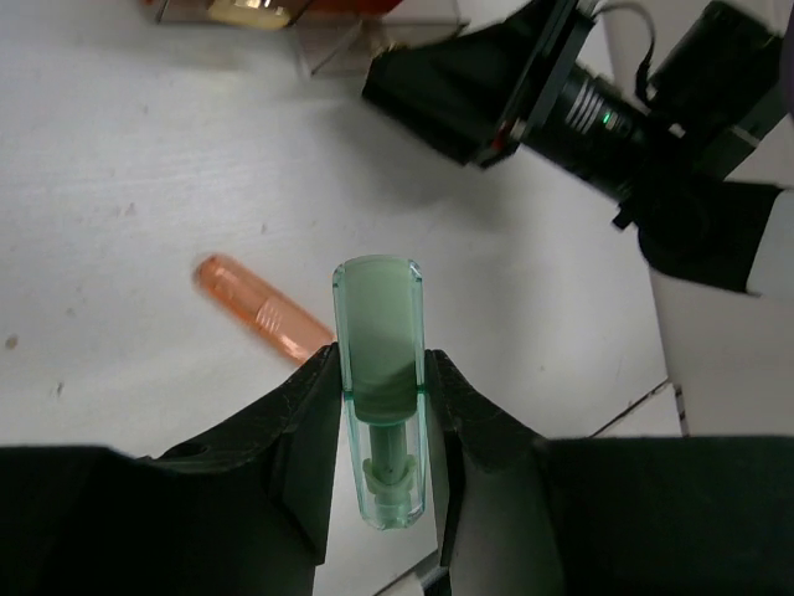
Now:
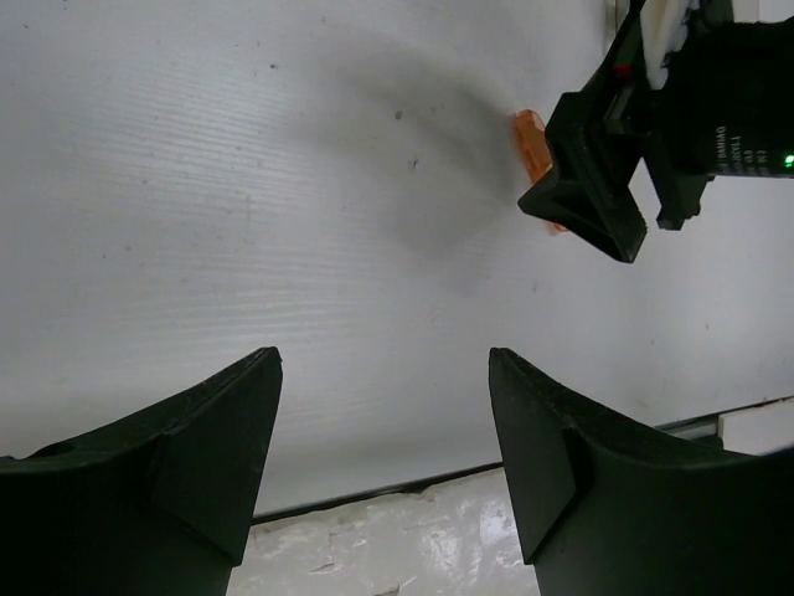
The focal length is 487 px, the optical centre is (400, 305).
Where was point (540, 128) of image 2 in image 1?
[235, 273]
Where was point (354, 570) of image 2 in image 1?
out of view
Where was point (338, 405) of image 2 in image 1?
out of view
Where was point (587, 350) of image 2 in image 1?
hidden
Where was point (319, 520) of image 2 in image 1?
out of view
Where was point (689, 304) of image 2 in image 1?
[512, 357]
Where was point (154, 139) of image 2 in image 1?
out of view
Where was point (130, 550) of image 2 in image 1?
on the gripper
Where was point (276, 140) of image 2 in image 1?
out of view
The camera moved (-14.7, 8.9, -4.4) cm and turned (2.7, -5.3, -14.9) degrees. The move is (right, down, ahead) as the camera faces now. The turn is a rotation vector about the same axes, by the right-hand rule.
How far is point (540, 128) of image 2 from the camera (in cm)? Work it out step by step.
In image 1: (235, 273)
Lens distortion: small
With the camera's turn undone = (235, 273) rotated by (-2.7, 5.3, 14.9) degrees = (294, 262)
Parallax in x = 294 - 540 = -246 px
Pixels from centre = 294 - 400 = -106 px
Depth = (focal length · move right - pixels from centre · move ahead) / parallax = (487 · (-14.7) - (-106) · (-4.4)) / (-246) = (-7158.9 - 466.4) / (-246) = -7625.3 / (-246) = 31.0 cm
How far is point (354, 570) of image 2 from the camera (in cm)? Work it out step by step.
In image 1: out of view, so can't triangulate
Depth by eye ≈ 26.3 cm
